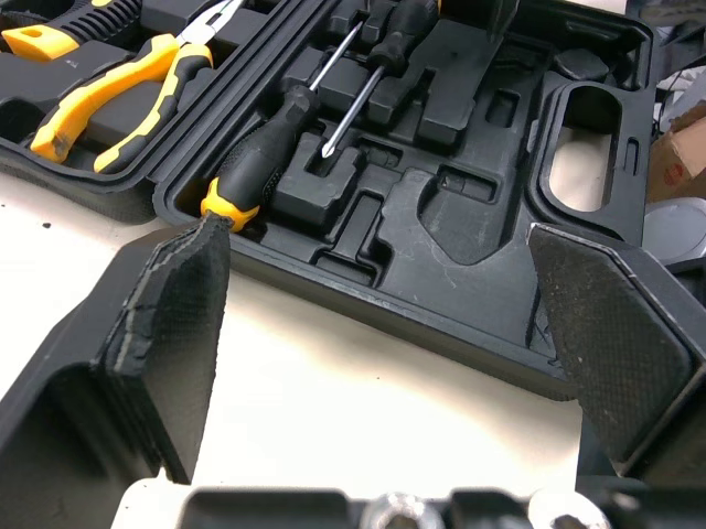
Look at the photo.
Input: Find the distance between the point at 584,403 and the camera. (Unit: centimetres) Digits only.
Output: 8.0
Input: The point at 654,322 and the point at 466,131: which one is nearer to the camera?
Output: point at 654,322
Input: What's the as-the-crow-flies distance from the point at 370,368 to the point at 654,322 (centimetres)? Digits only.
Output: 12.3
